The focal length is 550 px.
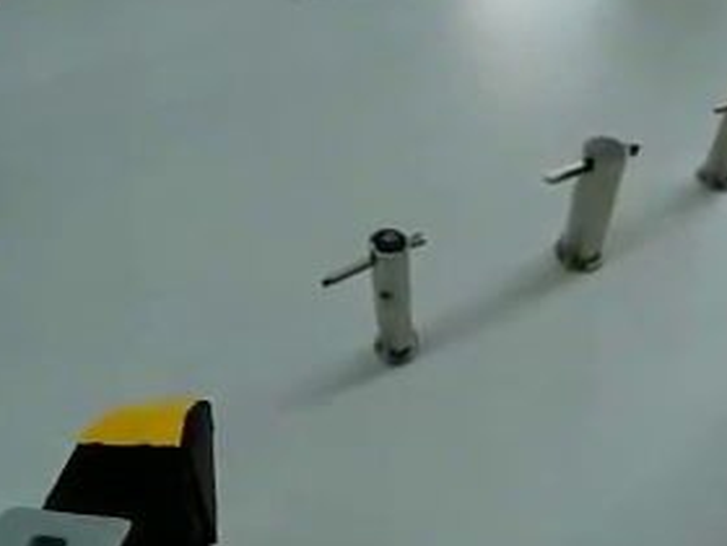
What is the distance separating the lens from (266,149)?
0.33m

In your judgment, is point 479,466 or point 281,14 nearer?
point 479,466

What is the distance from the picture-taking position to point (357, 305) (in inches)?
9.81

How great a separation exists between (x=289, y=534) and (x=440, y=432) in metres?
0.07

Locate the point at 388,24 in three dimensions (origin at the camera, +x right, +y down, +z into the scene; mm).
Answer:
(15, -216, 450)

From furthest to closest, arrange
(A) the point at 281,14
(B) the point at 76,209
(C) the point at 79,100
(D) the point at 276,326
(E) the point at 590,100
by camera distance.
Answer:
(A) the point at 281,14 → (C) the point at 79,100 → (E) the point at 590,100 → (B) the point at 76,209 → (D) the point at 276,326

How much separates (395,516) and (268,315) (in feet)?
0.34

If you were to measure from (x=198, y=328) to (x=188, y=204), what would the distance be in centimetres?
8.8

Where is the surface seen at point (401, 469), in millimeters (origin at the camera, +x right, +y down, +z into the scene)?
(10, 73, 196)

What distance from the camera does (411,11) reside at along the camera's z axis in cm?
47.2

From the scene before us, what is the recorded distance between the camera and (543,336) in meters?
0.23

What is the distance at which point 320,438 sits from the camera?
20.8cm

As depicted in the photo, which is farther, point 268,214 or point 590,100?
point 590,100

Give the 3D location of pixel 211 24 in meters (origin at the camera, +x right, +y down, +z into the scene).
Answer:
(-0.157, -0.223, 0.474)

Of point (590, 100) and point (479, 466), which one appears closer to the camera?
point (479, 466)

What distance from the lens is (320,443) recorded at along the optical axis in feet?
0.68

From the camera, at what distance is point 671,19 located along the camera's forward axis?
460 mm

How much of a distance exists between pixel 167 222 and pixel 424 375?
0.541ft

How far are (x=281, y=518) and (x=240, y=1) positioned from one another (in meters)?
0.49

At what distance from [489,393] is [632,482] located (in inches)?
2.61

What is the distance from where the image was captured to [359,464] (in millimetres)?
199

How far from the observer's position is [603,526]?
0.17m

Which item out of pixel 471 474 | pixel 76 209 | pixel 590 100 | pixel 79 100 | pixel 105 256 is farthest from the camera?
pixel 79 100
